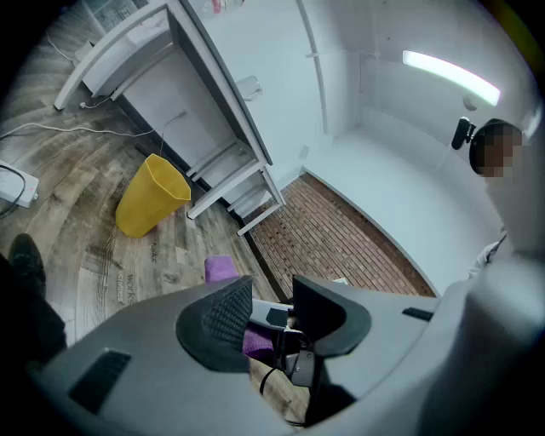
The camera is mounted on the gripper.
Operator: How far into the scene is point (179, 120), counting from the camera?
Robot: roughly 0.89 metres
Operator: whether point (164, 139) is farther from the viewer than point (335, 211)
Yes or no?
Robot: no
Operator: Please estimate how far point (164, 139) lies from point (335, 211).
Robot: roughly 2.13 metres
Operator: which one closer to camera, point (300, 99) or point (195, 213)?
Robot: point (195, 213)
